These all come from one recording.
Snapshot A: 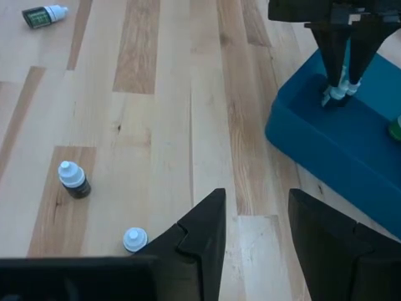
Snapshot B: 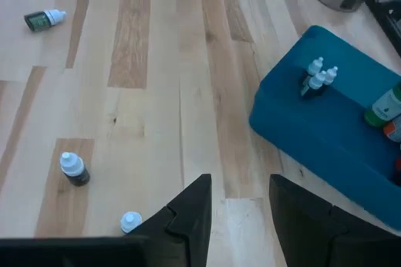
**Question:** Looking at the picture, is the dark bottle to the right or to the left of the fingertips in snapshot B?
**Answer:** left

